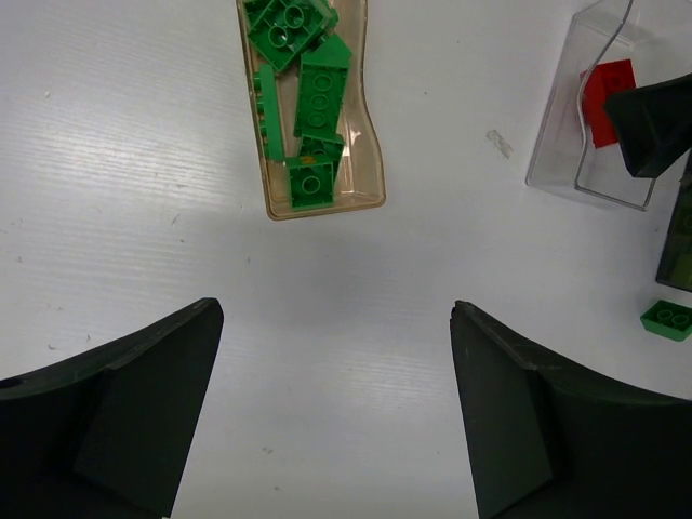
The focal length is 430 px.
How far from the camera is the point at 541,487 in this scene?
0.07 meters

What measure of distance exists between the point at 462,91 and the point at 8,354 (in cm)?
40.7

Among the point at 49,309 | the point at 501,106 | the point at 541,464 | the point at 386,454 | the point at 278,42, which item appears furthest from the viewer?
the point at 386,454

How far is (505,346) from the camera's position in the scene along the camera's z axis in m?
0.10

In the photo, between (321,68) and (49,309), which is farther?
(49,309)

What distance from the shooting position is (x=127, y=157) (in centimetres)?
30.3

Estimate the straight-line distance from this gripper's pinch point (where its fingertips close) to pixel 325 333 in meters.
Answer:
0.22

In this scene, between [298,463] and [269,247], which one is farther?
[298,463]

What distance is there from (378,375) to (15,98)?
34.3 centimetres

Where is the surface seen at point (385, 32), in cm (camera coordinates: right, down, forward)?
(3.1, -18.0, 33.0)

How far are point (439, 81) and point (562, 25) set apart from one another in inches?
4.95

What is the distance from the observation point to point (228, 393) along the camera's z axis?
1.159 ft

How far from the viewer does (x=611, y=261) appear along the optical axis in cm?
42.3

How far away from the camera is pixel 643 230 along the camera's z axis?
0.43m

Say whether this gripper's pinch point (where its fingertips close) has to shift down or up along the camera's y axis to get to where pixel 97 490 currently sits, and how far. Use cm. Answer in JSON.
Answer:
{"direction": "down", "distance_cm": 2.7}

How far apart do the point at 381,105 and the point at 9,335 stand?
0.33 meters

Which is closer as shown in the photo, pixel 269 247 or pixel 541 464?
pixel 541 464

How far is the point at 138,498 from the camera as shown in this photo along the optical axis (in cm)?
9.6

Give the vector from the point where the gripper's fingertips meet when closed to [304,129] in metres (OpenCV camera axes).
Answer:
(-0.024, -0.113, 0.156)

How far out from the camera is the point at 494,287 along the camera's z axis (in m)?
0.40

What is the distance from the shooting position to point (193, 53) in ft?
0.99

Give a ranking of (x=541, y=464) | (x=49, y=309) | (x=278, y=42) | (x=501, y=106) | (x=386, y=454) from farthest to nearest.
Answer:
(x=386, y=454), (x=501, y=106), (x=49, y=309), (x=278, y=42), (x=541, y=464)

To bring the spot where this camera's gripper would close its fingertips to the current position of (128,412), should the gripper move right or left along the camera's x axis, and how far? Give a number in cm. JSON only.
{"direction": "left", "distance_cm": 4.1}

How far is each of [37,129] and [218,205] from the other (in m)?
0.13

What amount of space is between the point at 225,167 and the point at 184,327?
0.738ft

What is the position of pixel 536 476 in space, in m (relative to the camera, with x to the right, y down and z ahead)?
(0.035, 0.039, 0.076)

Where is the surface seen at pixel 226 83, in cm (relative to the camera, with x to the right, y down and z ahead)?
(-8.8, -13.2, 30.9)
